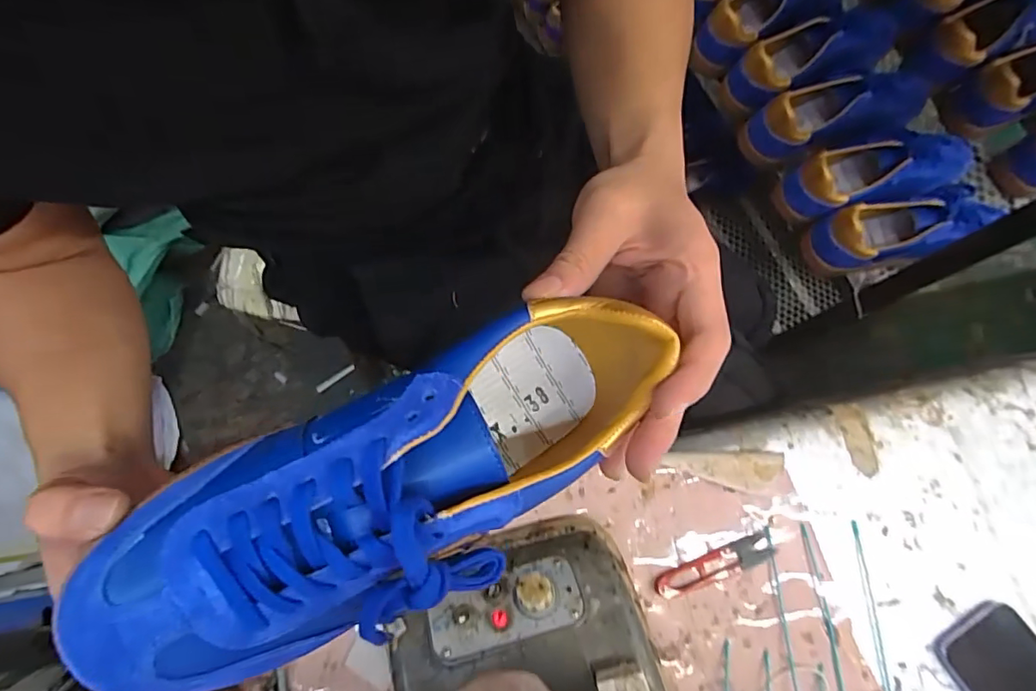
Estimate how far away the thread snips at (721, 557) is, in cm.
42.3
